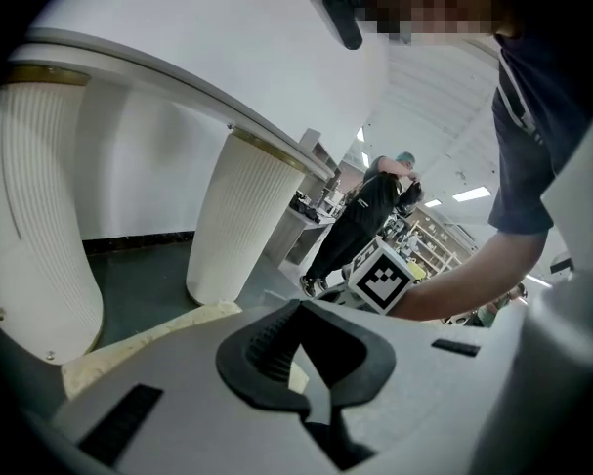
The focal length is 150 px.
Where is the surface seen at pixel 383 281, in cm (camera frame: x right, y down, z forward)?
(10.8, 5.6, 16.5)

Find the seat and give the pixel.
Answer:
(135, 350)

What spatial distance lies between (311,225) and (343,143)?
115.9cm

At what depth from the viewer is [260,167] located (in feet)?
1.194

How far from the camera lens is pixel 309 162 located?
35.6cm

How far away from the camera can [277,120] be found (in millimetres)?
756

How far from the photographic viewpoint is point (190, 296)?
23.86 inches

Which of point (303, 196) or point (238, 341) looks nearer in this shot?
point (238, 341)

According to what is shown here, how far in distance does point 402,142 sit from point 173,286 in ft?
13.698

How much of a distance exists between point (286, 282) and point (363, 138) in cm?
347.1

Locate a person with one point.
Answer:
(364,216)

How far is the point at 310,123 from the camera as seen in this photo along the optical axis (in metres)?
0.958

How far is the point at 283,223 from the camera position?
1228 millimetres

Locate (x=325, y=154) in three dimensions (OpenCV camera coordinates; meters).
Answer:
(0.259, -0.735, 1.190)

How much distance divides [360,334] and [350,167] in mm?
6225

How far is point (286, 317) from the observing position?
0.094m

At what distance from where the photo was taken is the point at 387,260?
0.165m

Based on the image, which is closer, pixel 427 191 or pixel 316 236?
pixel 316 236

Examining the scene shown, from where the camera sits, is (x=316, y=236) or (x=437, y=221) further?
(x=437, y=221)
